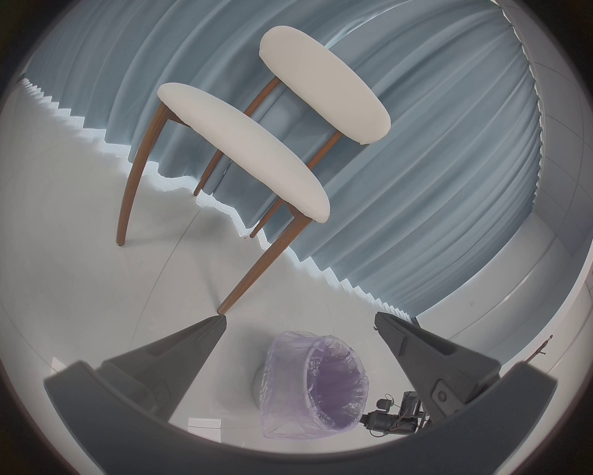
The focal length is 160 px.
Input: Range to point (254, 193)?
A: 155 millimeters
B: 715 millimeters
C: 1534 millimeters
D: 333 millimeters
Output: B: 715 millimeters
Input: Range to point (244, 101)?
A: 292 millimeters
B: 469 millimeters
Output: B: 469 millimeters
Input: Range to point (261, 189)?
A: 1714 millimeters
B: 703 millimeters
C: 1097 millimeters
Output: B: 703 millimeters
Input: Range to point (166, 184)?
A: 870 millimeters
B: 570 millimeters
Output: B: 570 millimeters
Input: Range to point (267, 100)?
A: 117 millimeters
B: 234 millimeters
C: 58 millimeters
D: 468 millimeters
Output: D: 468 millimeters
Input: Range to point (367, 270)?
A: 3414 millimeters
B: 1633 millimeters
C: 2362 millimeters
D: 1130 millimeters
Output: D: 1130 millimeters
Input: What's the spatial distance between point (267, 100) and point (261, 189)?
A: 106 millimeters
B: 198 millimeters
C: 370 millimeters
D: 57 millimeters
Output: C: 370 millimeters
